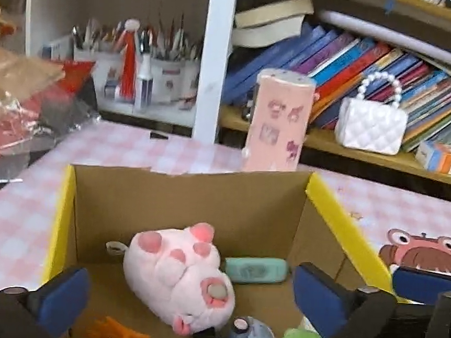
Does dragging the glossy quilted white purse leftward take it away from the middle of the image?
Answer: no
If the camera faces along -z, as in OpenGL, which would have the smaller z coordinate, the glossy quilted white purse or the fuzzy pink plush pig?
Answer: the glossy quilted white purse
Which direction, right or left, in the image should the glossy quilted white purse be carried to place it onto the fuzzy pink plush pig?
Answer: left
